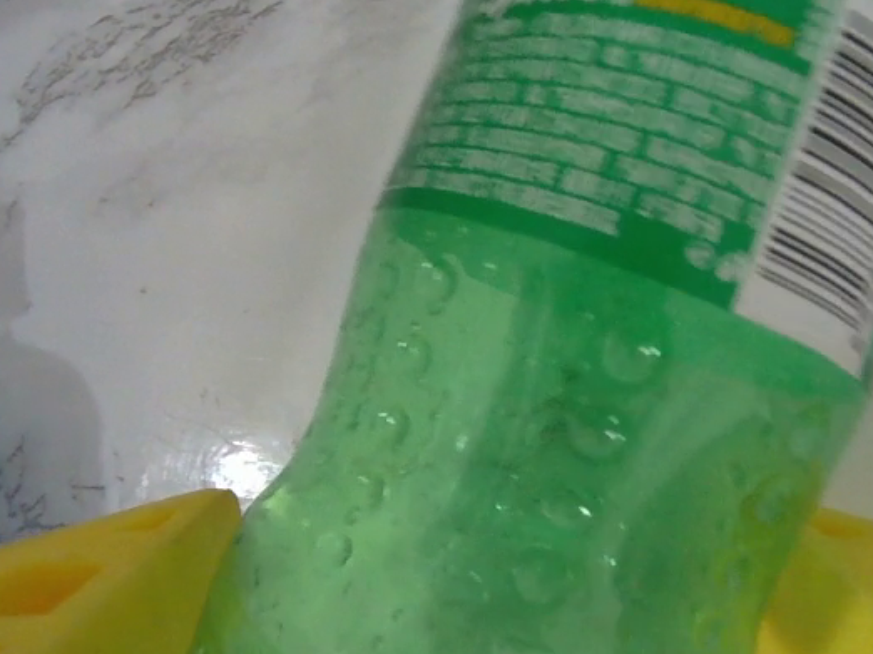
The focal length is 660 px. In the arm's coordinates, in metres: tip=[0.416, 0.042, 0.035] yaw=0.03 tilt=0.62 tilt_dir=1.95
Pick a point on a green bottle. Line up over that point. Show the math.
Green bottle: pixel (614, 158)
Spot straight below the gripper: (490, 527)
Gap right in the picture ≈ 0.020 m
Gap up in the picture ≈ 0.042 m
Picture right, in the arm's axes = (cos(yaw), sin(yaw)) = (cos(0.03), sin(0.03)) = (1.000, 0.030)
Picture up, in the arm's axes = (-sin(yaw), cos(yaw)) = (-0.030, 1.000)
Move = gap right × picture right + gap up × picture up = 0.020 × (1.000, 0.030) + 0.042 × (-0.030, 1.000) = (0.019, 0.043) m
Target = tip + move = (0.416, 0.042) + (0.019, 0.043) = (0.435, 0.085) m
Length of the move = √(0.019² + 0.043²) = 0.047 m
Already lined up (within 0.02 m)? 0.047 ≥ 0.02, so no
